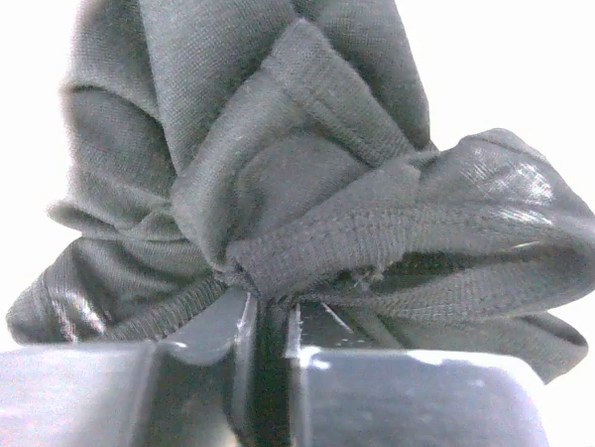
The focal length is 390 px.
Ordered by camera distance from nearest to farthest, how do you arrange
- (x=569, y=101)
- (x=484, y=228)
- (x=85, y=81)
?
1. (x=484, y=228)
2. (x=85, y=81)
3. (x=569, y=101)

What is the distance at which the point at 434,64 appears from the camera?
140 mm

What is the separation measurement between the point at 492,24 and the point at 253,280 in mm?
120

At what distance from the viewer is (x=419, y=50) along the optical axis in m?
0.138

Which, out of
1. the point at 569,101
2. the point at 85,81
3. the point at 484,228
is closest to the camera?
the point at 484,228

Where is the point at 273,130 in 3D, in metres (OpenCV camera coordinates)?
(-0.007, -0.026, 0.109)

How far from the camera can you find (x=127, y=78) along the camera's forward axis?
0.120m

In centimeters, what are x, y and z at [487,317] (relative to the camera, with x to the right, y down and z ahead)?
(5.2, 2.6, 10.6)

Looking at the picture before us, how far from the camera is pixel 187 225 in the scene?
11.5 cm

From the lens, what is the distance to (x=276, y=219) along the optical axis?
0.110 meters

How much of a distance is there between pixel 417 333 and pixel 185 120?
93mm

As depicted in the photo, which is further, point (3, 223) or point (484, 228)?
point (3, 223)

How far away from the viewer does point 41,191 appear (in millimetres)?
155

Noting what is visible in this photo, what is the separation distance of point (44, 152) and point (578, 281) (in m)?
0.186

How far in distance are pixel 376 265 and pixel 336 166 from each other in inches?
1.19

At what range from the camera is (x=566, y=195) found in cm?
10.6

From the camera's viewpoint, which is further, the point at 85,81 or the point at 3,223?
the point at 3,223

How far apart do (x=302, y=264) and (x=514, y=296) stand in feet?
0.190

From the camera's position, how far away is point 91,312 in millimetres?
129

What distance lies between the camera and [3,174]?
0.153m

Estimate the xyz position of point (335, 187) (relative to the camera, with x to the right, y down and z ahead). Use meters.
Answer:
(0.011, -0.010, 0.111)

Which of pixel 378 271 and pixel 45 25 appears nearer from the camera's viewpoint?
pixel 378 271

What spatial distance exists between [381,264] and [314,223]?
21 millimetres
